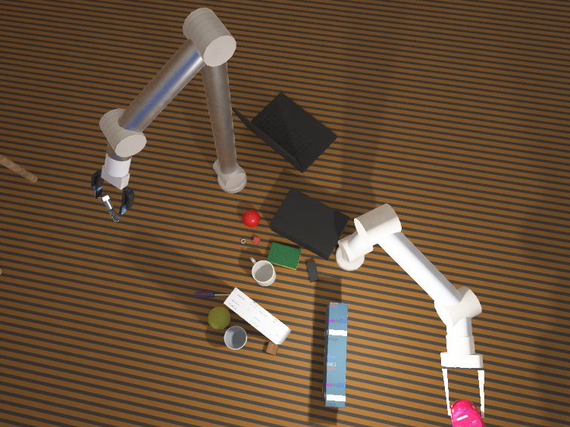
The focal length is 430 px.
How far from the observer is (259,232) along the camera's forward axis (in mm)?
1595

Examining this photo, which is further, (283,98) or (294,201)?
(283,98)

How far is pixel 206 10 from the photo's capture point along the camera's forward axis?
3.068 feet

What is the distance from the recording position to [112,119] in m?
1.068

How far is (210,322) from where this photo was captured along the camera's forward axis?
1.447m

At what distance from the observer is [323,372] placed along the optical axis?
1.437 meters

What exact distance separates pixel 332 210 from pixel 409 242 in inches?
19.83

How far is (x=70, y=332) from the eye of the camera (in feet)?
4.973

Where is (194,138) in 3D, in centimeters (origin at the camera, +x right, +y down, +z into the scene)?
(-36.7, -30.5, 172.3)

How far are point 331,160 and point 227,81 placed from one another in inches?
26.77

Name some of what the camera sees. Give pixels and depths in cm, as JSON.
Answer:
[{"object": "bolt", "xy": [109, 206], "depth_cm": 127.9}, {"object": "sponge", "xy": [284, 256], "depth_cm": 153.7}, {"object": "block", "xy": [312, 271], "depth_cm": 151.7}, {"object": "box", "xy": [257, 316], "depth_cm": 120.3}]

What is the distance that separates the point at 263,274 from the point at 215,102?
67.1 cm

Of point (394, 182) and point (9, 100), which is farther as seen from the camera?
point (9, 100)

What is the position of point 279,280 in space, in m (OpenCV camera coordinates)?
(-0.020, 0.243, 1.539)

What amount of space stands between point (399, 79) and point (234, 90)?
683 mm

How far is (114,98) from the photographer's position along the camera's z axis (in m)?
1.795

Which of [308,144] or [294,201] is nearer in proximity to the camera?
[294,201]

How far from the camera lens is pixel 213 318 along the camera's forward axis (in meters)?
1.441
